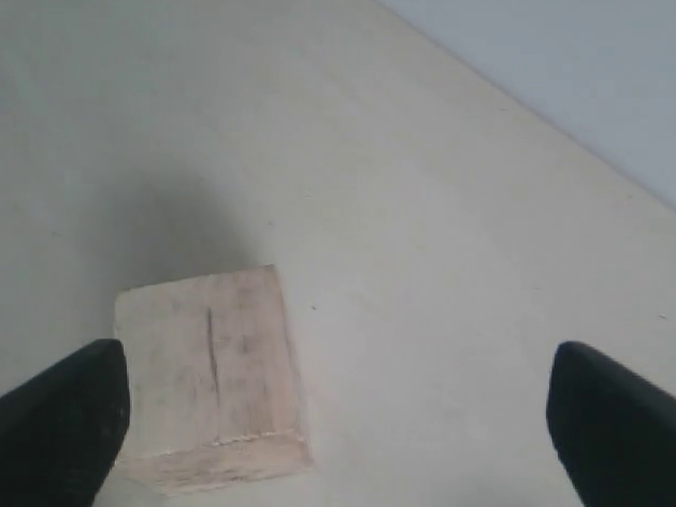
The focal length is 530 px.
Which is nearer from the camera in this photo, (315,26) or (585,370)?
(585,370)

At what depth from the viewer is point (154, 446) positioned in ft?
0.709

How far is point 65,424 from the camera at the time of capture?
9.5 cm

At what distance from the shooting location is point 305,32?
0.469 metres

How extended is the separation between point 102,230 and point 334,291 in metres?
0.167

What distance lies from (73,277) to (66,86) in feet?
0.633

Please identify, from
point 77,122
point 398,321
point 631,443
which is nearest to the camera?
point 631,443

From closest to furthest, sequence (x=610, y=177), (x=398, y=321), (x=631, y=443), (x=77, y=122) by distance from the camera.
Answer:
(x=631, y=443) → (x=398, y=321) → (x=610, y=177) → (x=77, y=122)

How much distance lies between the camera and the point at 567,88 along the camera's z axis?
1.223 feet

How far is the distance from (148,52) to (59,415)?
1.445 ft

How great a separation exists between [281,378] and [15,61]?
41.6 centimetres

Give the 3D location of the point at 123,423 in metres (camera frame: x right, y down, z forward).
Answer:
(-0.047, 0.037, 0.119)

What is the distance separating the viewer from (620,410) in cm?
9.5

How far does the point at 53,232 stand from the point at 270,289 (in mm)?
202

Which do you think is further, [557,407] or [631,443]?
[557,407]

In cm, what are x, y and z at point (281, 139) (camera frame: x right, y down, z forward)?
(-4.4, -8.8, 40.3)

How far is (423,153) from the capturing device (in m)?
0.390

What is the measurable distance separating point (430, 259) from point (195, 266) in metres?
0.153

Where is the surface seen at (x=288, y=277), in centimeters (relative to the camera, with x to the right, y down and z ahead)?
(-3.2, 1.5, 34.0)

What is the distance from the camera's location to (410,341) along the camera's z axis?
1.033 ft

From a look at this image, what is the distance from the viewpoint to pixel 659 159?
1.132 ft

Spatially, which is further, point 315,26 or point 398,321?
point 315,26

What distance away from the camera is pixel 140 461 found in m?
0.217
